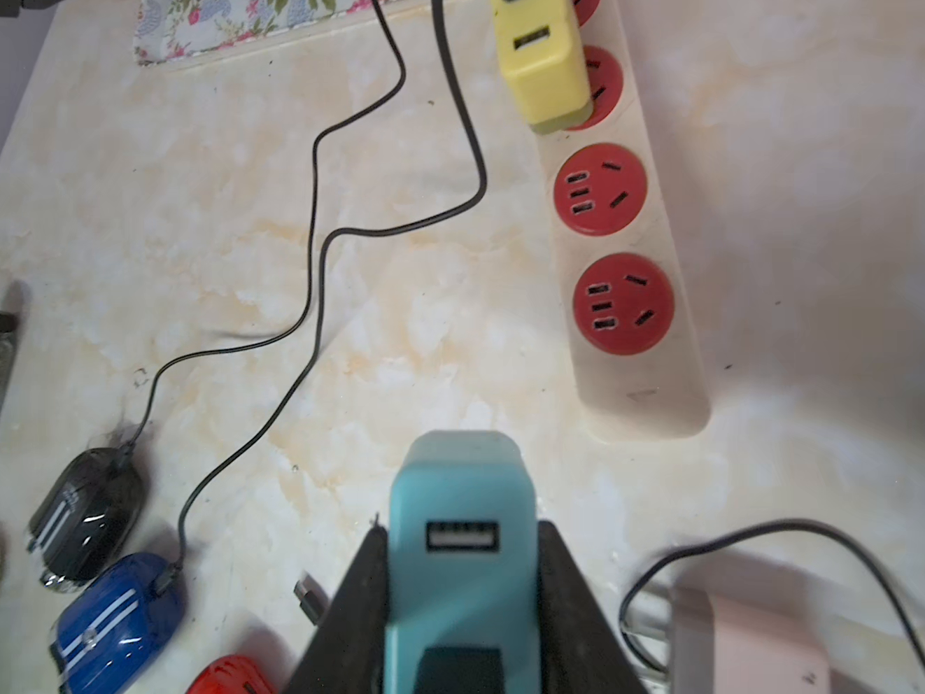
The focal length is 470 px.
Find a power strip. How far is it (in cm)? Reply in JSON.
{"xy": [632, 331], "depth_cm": 17.9}
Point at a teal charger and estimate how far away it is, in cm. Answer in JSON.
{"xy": [464, 632], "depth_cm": 7.9}
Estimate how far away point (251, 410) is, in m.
0.280
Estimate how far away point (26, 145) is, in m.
0.432
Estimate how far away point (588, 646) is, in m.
0.066
